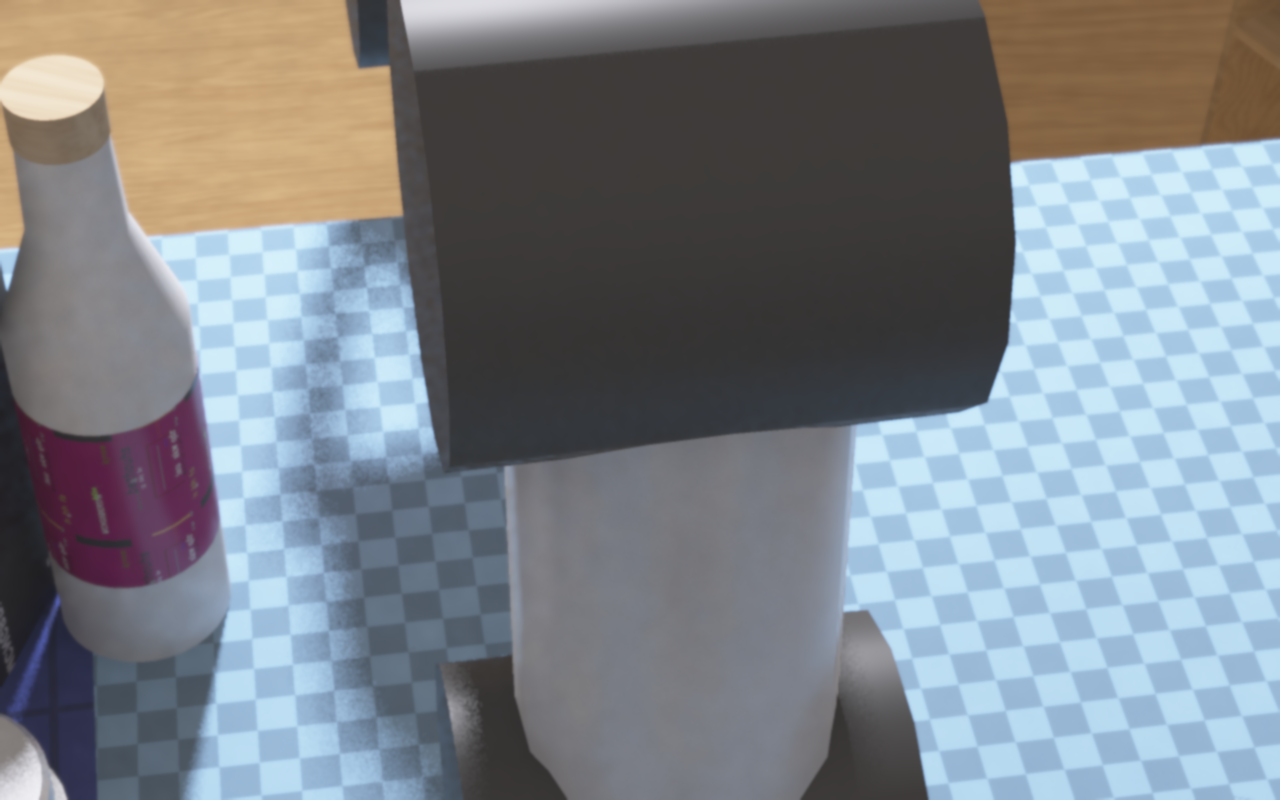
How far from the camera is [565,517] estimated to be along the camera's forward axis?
0.556 metres

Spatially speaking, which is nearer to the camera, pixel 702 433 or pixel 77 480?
pixel 702 433

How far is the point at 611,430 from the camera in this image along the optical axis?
515 millimetres

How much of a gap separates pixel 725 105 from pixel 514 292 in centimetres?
5.6

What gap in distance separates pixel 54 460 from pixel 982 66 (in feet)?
1.335

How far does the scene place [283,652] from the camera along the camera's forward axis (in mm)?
876

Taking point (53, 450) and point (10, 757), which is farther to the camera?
point (53, 450)

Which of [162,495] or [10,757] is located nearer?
[10,757]

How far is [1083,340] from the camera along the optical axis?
3.264 feet

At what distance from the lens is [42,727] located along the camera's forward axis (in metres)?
0.851

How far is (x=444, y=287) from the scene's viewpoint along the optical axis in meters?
0.483

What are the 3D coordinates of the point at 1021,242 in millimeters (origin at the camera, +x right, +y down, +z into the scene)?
(158, -65, 1035)

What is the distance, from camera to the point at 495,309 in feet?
1.593

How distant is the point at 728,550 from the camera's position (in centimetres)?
55.1

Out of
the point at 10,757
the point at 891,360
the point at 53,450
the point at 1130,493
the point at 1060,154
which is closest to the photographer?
the point at 891,360

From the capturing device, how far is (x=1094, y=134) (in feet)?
5.156

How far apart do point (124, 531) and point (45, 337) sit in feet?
0.276

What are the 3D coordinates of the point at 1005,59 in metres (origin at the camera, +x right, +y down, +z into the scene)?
(0.223, -0.208, 1.524)

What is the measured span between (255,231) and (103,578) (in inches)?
9.10

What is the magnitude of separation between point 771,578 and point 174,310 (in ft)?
0.957

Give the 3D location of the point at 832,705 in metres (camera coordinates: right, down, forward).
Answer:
(0.048, 0.076, 0.622)

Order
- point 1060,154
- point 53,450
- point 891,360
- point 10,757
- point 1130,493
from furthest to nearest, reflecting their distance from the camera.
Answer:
point 1060,154 > point 1130,493 > point 53,450 > point 10,757 > point 891,360

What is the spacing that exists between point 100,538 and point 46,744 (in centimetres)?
7.8
